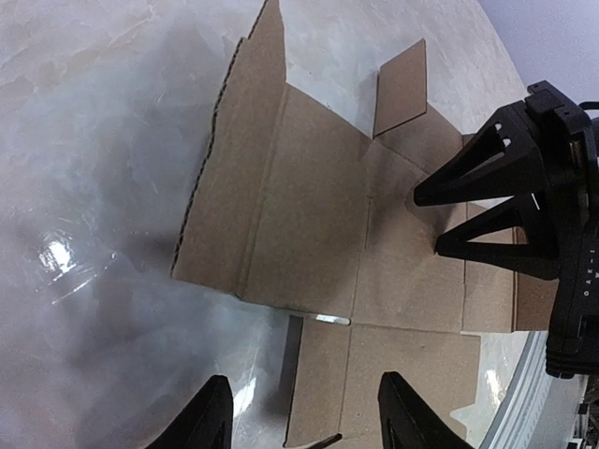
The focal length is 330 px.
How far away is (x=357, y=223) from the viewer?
16.6cm

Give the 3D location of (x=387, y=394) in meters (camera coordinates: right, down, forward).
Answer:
(0.025, 0.049, 0.085)

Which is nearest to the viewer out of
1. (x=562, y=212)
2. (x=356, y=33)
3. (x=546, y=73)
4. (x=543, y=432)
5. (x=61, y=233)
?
(x=61, y=233)

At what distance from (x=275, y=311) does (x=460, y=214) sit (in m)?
0.165

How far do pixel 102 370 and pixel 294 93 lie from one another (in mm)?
148

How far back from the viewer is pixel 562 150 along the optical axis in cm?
11.8

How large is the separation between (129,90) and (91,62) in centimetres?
2.2

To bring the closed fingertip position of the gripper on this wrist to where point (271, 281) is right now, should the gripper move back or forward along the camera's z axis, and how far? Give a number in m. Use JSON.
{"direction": "forward", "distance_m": 0.040}

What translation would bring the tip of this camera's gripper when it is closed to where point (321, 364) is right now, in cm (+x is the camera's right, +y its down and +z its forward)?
(0.8, 1.3, 4.8)

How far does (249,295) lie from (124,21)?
0.132 meters

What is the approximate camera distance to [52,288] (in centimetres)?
8.9

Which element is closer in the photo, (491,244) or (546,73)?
(491,244)

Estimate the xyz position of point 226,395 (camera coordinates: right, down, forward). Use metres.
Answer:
(-0.022, 0.051, 0.088)

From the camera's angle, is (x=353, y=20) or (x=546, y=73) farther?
(x=546, y=73)

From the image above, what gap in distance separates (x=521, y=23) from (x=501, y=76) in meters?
0.206

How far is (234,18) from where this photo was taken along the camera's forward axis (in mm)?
145

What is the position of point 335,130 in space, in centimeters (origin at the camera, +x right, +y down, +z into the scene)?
(1.8, -4.9, 16.8)

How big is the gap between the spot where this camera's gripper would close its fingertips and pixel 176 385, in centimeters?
5.0

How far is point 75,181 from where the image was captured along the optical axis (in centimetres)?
9.8

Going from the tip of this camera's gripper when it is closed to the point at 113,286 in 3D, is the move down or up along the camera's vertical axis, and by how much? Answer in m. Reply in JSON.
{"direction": "up", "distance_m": 0.029}

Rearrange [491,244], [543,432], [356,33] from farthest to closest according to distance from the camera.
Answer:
[543,432] > [356,33] > [491,244]

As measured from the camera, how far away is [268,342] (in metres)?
0.131

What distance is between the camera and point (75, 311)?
0.092 meters

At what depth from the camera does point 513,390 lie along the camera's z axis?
265 mm

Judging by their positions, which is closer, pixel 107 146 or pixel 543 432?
pixel 107 146

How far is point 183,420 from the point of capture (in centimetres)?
6.7
